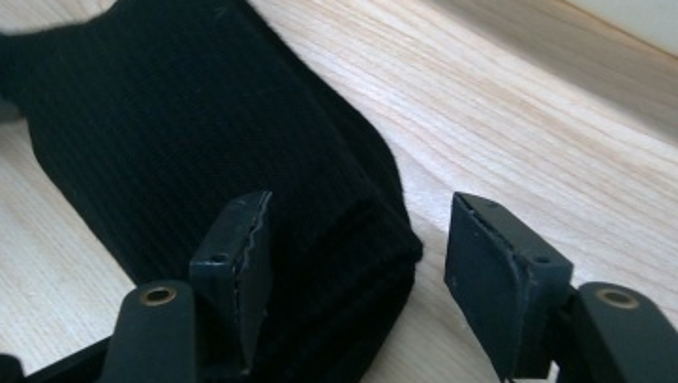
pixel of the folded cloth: x=181, y=132
